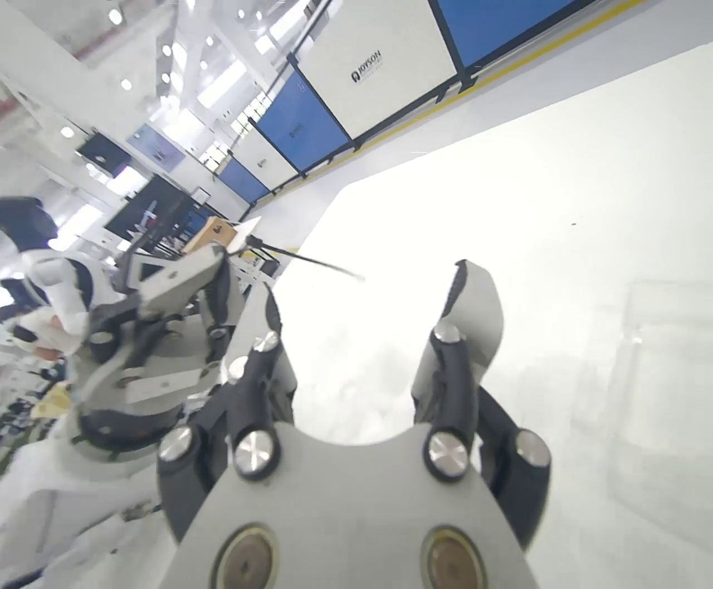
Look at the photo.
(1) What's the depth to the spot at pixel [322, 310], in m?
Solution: Roughly 0.423 m from the viewpoint.
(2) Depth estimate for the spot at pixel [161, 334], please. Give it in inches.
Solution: Around 5.6 in.
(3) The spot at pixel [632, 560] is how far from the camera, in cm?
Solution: Depth: 11.9 cm.
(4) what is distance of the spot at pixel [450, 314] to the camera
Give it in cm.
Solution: Estimated at 9.5 cm.
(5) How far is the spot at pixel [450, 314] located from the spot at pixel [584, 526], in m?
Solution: ~0.154 m
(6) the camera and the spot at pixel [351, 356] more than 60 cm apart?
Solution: Nope.
